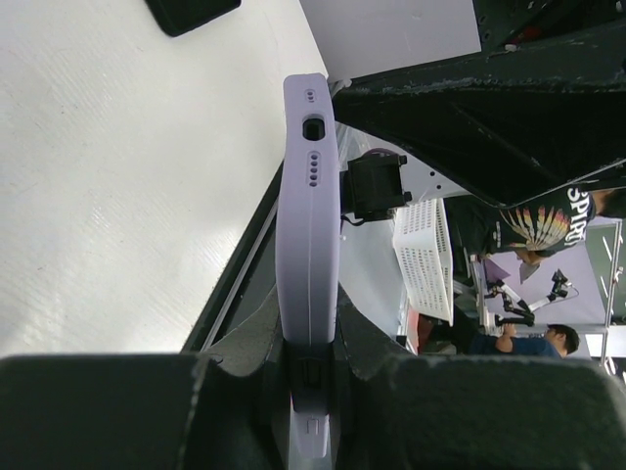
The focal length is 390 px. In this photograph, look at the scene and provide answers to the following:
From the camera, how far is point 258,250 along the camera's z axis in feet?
1.49

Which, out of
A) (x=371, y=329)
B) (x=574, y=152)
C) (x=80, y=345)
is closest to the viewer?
(x=371, y=329)

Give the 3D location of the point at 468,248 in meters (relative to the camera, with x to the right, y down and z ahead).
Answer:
(0.775, 0.036, 1.944)

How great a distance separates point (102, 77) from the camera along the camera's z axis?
0.953 ft

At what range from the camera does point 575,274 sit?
343.5 cm

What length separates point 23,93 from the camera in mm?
241

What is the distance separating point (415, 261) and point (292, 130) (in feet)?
2.78

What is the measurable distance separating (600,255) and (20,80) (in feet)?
13.74

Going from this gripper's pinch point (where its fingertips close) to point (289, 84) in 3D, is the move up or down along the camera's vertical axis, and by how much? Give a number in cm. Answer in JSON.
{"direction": "up", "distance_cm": 6.1}

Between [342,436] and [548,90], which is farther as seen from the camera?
[548,90]

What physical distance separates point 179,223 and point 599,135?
0.31m

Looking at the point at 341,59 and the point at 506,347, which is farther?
the point at 506,347

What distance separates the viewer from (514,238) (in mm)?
1884

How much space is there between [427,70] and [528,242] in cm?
205.0

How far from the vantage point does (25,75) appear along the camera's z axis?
0.24m

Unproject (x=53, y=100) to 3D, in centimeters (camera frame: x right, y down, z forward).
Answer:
(-17.7, -9.5, 25.7)

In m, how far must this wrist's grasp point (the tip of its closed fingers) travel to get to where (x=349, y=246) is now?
0.55

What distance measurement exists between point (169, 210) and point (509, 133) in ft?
0.95

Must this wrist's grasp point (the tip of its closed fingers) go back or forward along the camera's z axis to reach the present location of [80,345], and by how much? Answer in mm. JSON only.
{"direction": "forward", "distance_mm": 109}

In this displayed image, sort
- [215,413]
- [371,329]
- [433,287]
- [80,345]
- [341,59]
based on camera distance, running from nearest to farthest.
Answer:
[215,413] < [371,329] < [80,345] < [341,59] < [433,287]

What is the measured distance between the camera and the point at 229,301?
0.40 metres

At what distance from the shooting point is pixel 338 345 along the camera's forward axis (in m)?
0.08

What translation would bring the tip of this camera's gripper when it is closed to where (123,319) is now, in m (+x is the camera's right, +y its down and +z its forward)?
(-0.143, 0.042, 0.139)

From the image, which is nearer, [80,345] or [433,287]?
[80,345]

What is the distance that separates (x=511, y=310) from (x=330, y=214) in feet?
10.75

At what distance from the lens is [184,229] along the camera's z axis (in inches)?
13.86

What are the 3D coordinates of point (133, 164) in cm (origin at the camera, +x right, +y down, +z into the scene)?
(-14.7, -6.2, 30.9)
